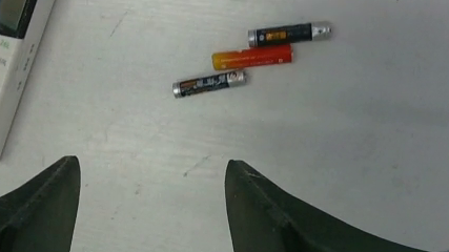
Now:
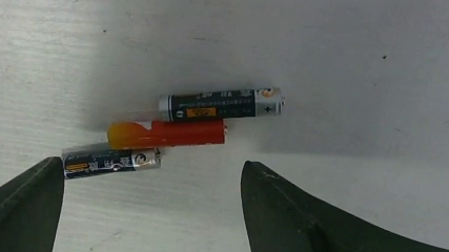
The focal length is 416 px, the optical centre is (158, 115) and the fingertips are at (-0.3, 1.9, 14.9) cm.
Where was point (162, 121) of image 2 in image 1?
[249, 48]
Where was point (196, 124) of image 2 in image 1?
[272, 48]
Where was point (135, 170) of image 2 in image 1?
[228, 86]
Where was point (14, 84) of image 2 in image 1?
[153, 29]
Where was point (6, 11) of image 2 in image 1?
out of view
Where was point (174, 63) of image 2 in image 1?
[258, 9]
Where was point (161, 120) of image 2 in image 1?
[248, 47]
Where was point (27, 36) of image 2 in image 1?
out of view
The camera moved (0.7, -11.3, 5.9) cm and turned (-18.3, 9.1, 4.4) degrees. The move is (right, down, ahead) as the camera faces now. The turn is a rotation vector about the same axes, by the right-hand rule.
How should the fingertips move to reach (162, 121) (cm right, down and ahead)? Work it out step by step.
Same point in image 1: (249, 48)
Lens distortion: small
Corrected for the turn = (249, 48) rotated by (18.3, -9.1, -4.4) degrees = (176, -103)
Disparity in y = -103 - 121 = -224 px
Pixels from centre = -103 - 115 = -218 px
Depth = (focal length × move down - pixels from centre × move ahead) / disparity = (416 × (-11.3) - (-218) × 5.9) / (-224) = (-4700.8 - (-1286.2)) / (-224) = -3414.6 / (-224) = 15.2 cm
Right of the camera = (x - centre x) × depth / focal length = (162 - 158) × 15.2 / 416 = 0.1 cm
Down from the camera = (y - centre y) × depth / focal length = (121 - 115) × 15.2 / 416 = 0.2 cm
From the fingertips = (right, down, depth) - fingertips = (0.1, 0.2, 15.2) - (-0.3, 1.9, 14.9) = (0.4, -1.7, 0.3) cm
Would closing now pinch that exact spot? maybe
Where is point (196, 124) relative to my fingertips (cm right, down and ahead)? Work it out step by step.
Same point in image 1: (272, 48)
Lens distortion: small
Corrected for the turn = (272, 48) rotated by (18.3, -9.1, -4.4) degrees = (200, -104)
Disparity in y = -104 - 124 = -228 px
Pixels from centre = -104 - 115 = -219 px
Depth = (focal length × move down - pixels from centre × move ahead) / disparity = (416 × (-11.3) - (-219) × 5.9) / (-228) = (-4700.8 - (-1292.1)) / (-228) = -3408.7 / (-228) = 15.0 cm
Right of the camera = (x - centre x) × depth / focal length = (196 - 158) × 15.0 / 416 = 1.4 cm
Down from the camera = (y - centre y) × depth / focal length = (124 - 115) × 15.0 / 416 = 0.3 cm
From the fingertips = (right, down, depth) - fingertips = (1.4, 0.3, 15.0) - (-0.3, 1.9, 14.9) = (1.7, -1.6, 0.1) cm
Would closing now pinch that exact spot? maybe
